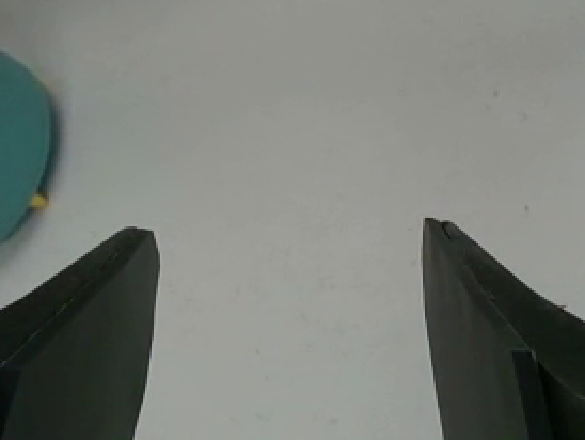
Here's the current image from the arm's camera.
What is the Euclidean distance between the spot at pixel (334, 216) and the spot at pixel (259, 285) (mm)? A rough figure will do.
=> 55
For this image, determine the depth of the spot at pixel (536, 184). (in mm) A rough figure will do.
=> 379
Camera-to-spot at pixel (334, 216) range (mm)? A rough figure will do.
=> 435
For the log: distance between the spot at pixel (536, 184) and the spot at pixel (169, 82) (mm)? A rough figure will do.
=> 245
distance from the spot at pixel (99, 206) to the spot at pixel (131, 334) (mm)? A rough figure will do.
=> 414
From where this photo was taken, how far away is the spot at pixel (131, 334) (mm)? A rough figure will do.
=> 130
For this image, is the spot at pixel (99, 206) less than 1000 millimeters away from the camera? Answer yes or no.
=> yes
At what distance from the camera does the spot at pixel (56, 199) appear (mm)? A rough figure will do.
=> 555
